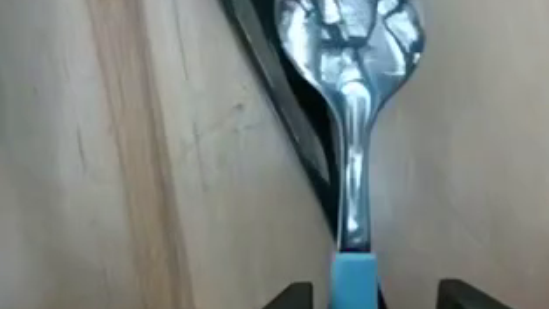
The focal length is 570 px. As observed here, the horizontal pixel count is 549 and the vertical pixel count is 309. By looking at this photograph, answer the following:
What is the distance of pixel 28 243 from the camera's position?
114mm

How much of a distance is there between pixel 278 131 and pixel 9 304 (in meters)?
0.063

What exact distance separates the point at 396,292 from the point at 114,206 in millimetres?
60

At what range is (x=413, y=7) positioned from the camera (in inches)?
4.31

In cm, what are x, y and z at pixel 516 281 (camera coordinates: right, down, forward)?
(5.2, 2.7, 11.6)

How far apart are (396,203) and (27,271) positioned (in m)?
0.075

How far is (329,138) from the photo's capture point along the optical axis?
0.376 ft

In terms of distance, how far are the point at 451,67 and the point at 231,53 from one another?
4.7 cm

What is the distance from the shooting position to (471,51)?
121mm

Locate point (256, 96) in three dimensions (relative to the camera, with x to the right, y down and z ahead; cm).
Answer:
(-0.3, -1.2, 11.9)

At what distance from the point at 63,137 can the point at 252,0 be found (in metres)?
0.046

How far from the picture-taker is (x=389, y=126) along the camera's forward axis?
0.119 m

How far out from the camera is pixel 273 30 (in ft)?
0.388

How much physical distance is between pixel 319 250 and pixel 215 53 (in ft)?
0.150

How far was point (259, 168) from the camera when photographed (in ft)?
0.384

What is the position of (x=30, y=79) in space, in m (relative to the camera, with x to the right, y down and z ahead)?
(-0.048, -0.014, 0.118)

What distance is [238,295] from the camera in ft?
0.374

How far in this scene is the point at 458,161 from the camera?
0.389ft
